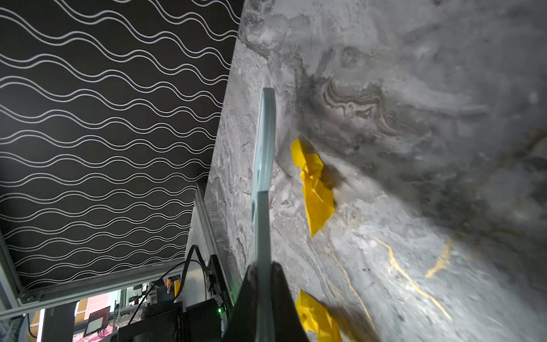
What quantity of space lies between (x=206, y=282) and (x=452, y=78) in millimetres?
465

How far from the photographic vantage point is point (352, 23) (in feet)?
0.487

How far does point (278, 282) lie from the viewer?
3.08 inches

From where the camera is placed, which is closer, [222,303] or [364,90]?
[364,90]

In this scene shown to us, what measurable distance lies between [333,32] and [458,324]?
0.197 metres

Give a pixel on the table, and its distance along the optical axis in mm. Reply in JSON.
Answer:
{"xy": [414, 88], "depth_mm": 114}

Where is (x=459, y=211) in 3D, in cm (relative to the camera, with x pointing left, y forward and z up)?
(-9.9, 9.7, -2.1)

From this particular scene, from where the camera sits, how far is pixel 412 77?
0.115m

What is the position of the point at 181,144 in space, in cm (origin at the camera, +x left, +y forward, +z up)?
(19.9, 46.5, 4.9)

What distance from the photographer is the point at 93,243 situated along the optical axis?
48.4 centimetres

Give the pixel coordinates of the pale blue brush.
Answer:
(265, 142)

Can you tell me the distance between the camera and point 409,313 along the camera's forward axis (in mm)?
114

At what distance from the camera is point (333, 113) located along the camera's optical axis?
0.534ft

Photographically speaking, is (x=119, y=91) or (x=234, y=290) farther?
(x=119, y=91)

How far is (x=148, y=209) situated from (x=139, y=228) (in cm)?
6.8

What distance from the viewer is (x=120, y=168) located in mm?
427

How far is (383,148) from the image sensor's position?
128mm

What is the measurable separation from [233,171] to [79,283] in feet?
1.804

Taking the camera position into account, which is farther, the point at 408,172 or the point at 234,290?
the point at 234,290
